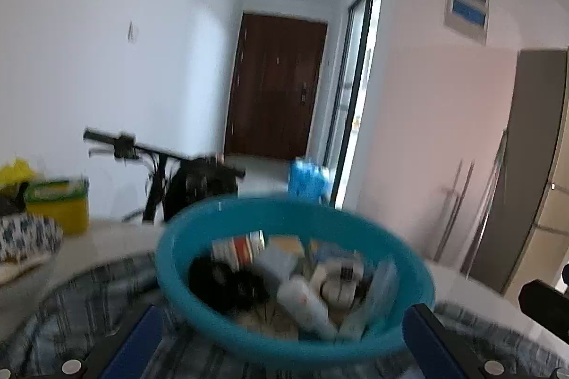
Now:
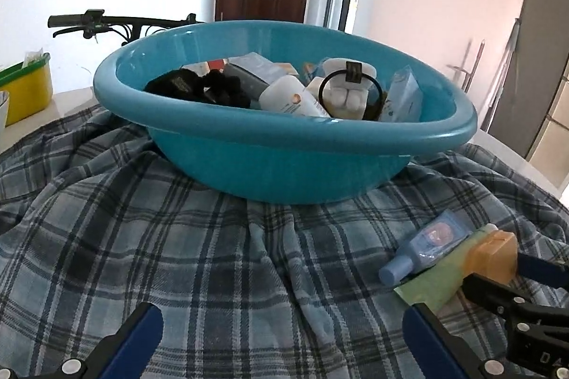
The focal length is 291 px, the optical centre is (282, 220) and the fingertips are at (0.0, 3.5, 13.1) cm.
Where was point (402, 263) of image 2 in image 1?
out of view
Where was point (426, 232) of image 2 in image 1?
out of view
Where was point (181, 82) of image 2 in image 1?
[218, 274]
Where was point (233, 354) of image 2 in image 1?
out of view
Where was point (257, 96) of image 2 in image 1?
[275, 290]
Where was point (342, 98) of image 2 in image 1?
[336, 294]
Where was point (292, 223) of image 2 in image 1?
out of view
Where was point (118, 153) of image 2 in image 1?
[168, 320]
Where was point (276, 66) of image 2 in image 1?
[289, 254]
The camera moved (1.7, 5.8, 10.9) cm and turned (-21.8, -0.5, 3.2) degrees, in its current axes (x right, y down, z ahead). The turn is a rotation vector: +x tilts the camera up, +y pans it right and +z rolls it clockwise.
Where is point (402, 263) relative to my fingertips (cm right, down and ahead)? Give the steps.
In image 1: out of view, so can't triangulate
Estimated depth ≈ 17.5 cm
Right of the camera ≈ 7.7 cm
Down from the camera ≈ 2.7 cm
From the fingertips = (right, down, depth) - fingertips = (7.7, 2.7, 17.5) - (0.0, 3.5, 13.1) = (7.7, -0.8, 4.4) cm
Between the fingers? no
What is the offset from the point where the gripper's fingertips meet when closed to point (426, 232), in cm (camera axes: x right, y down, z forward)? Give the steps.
In image 1: out of view, so can't triangulate
Estimated depth ≈ 19.9 cm
Right of the camera ≈ 10.8 cm
Down from the camera ≈ 0.9 cm
From the fingertips = (right, down, depth) - fingertips = (10.8, 0.9, 19.9) - (0.0, 3.5, 13.1) = (10.8, -2.6, 6.8) cm
Between the fingers? no
